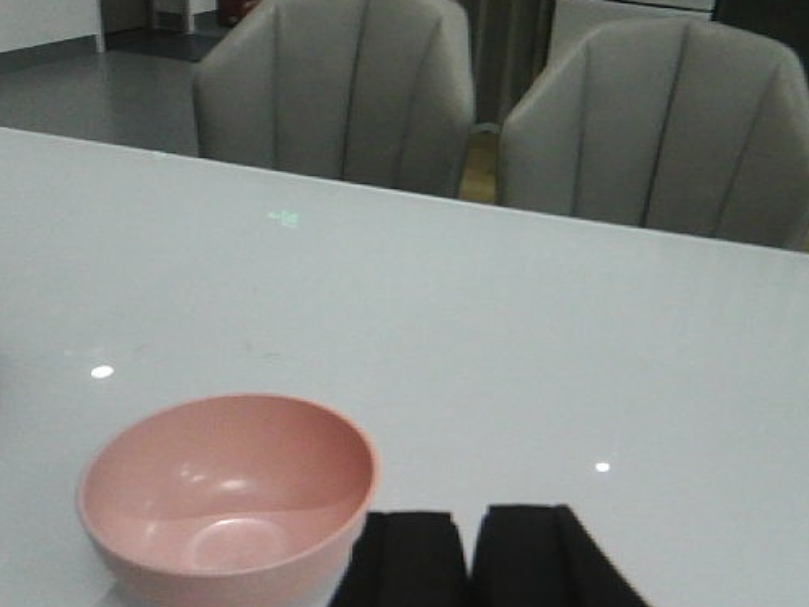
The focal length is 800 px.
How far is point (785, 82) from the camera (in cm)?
116.6
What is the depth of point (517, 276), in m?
0.748
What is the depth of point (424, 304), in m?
0.683
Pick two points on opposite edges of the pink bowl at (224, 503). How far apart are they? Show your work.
Actual size: about 13.1 cm
Edge pixels: (95, 544), (375, 462)
Size in the image = sqrt((375 - 95)^2 + (544 - 462)^2) = 292 px
